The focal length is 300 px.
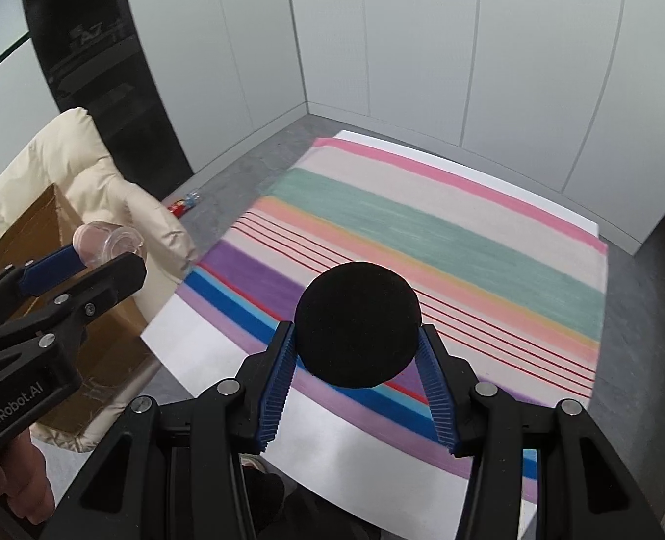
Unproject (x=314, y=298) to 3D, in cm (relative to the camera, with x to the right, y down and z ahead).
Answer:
(-0.7, 1.2, 12.2)

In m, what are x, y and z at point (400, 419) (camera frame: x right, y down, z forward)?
(0.069, 0.159, 0.285)

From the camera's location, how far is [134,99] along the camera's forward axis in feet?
2.699

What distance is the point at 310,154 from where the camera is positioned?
22.19 inches

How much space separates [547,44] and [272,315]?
107.0cm

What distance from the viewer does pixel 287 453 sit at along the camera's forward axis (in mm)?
279

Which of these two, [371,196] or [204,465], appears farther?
[371,196]

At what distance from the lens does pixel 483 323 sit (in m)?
0.330

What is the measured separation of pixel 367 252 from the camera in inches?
16.14

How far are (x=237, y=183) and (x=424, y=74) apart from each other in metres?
0.929

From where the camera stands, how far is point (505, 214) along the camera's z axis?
0.417m

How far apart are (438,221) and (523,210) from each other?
6.23 inches

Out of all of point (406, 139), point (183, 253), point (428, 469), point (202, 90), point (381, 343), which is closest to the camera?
point (381, 343)

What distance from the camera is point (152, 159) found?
1040 millimetres

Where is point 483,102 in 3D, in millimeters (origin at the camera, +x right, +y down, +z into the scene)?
(555, -621, 892)

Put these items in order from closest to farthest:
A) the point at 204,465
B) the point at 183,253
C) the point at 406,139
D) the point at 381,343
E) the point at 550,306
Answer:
the point at 204,465 < the point at 381,343 < the point at 550,306 < the point at 183,253 < the point at 406,139

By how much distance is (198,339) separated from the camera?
1.200ft

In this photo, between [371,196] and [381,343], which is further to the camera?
[371,196]

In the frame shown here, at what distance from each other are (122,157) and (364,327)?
4.110 ft

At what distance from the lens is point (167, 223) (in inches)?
16.35

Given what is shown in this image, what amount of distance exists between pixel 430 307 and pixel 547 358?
0.546ft

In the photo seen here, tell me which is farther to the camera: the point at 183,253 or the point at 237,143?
the point at 237,143

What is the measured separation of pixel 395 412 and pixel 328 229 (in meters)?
0.268
